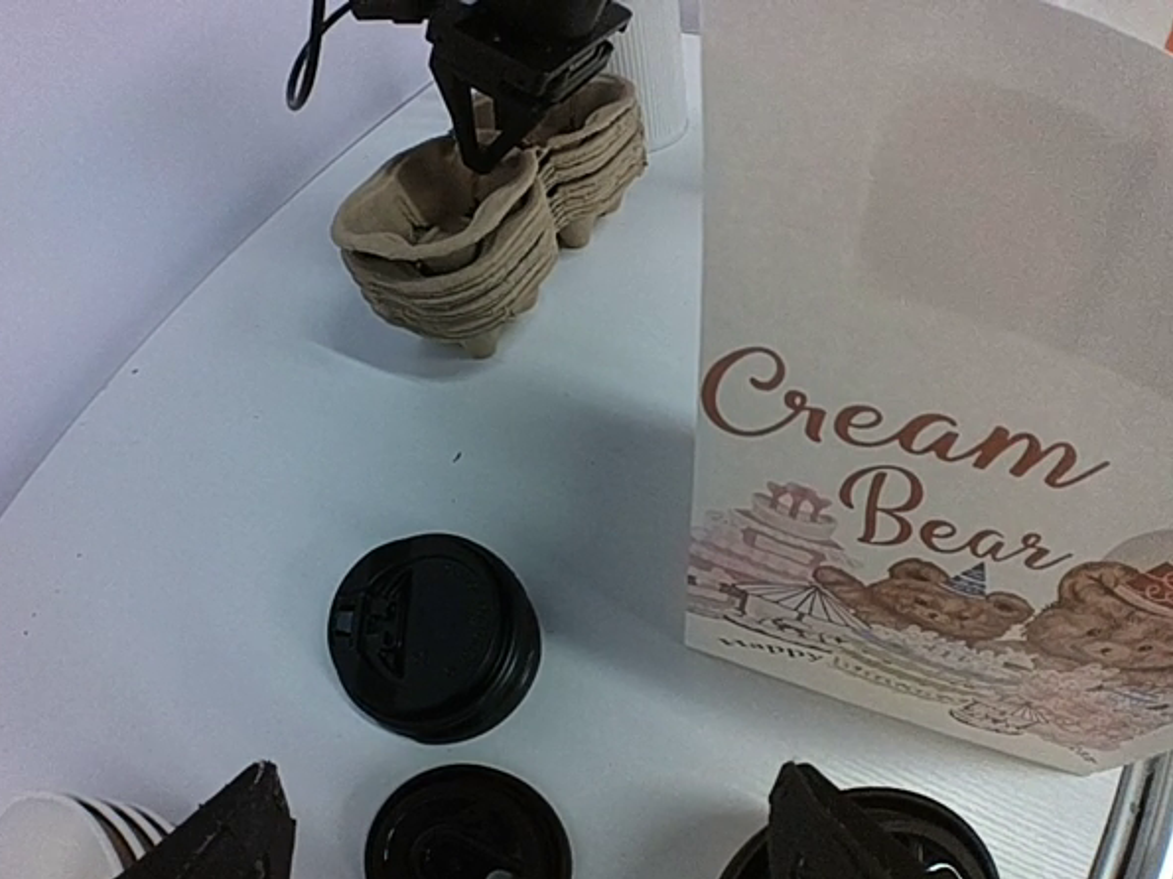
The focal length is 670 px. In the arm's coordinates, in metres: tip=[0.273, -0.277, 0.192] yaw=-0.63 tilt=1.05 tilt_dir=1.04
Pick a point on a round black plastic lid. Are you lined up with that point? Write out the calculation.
Round black plastic lid: at (945, 846)
Spot straight below the gripper: (615, 841)
Gap right in the image ≈ 0.098 m
Gap up in the image ≈ -0.018 m
Image right, in the arm's axes = (cos(yaw), sin(yaw)) = (cos(-0.63), sin(-0.63)) = (0.808, -0.589)
Image up, in the arm's axes = (-sin(yaw), cos(yaw)) = (0.589, 0.808)
Move = gap right × image right + gap up × image up = 0.098 × (0.808, -0.589) + (-0.018) × (0.589, 0.808) = (0.069, -0.072) m
New position = tip + move = (0.273, -0.277) + (0.069, -0.072) = (0.342, -0.349) m
Distance to move = √(0.069² + (-0.072)²) = 0.100 m
Lined up (within 0.02 m)? 0.100 ≥ 0.02, so no
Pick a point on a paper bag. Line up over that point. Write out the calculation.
Paper bag: at (937, 542)
Spot straight below the gripper: (615, 841)
Gap right in the image ≈ 0.091 m
Gap up in the image ≈ 0.054 m
Image right, in the arm's axes = (cos(yaw), sin(yaw)) = (cos(-0.63), sin(-0.63)) = (0.808, -0.589)
Image up, in the arm's axes = (-sin(yaw), cos(yaw)) = (0.589, 0.808)
Move = gap right × image right + gap up × image up = 0.091 × (0.808, -0.589) + 0.054 × (0.589, 0.808) = (0.105, -0.010) m
New position = tip + move = (0.273, -0.277) + (0.105, -0.010) = (0.378, -0.287) m
Distance to move = √(0.105² + (-0.010)²) = 0.105 m
Lined up before moving (within 0.02 m)? 0.105 ≥ 0.02, so no
